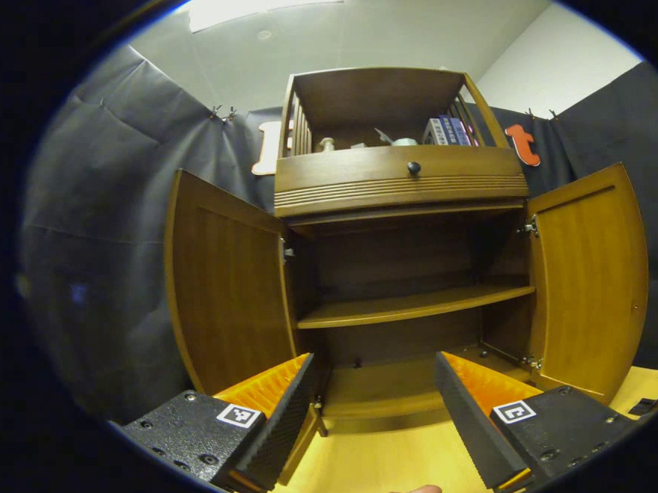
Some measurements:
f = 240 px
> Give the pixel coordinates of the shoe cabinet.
(x=400, y=178)
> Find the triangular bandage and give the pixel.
The camera can't see the triangular bandage from here.
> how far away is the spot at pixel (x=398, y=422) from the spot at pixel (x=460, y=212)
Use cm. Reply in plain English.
That's roughly 58.4 centimetres.
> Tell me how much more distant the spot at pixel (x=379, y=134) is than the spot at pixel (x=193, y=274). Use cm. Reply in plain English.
Around 62.8 centimetres deeper.
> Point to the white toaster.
I don't see a white toaster.
